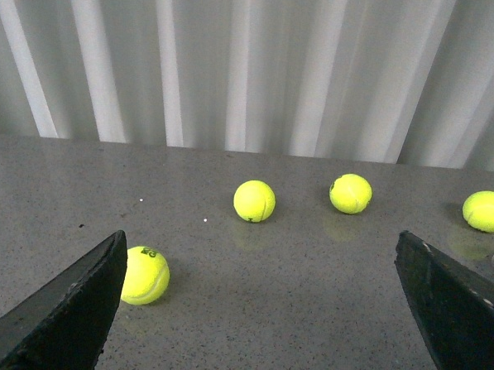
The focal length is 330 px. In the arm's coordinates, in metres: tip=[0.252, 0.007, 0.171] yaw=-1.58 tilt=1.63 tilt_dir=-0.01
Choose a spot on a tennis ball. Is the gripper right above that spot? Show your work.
Tennis ball: at (146, 276)
Where the gripper would land: below the picture
Error right in the picture ≈ -0.095 m
Error up in the picture ≈ 0.198 m
Picture right, in the arm's axes = (cos(yaw), sin(yaw)) = (cos(-1.58), sin(-1.58)) = (-0.009, -1.000)
Picture up, in the arm's axes = (-sin(yaw), cos(yaw)) = (1.000, -0.009)
Move = error right · picture right + error up · picture up = -0.095 · (-0.009, -1.000) + 0.198 · (1.000, -0.009) = (0.199, 0.093) m
New position = tip + move = (0.252, 0.007) + (0.199, 0.093) = (0.451, 0.100) m
Distance to move = √(0.199² + 0.093²) = 0.220 m
Lined up (within 0.02 m)? 0.220 ≥ 0.02, so no
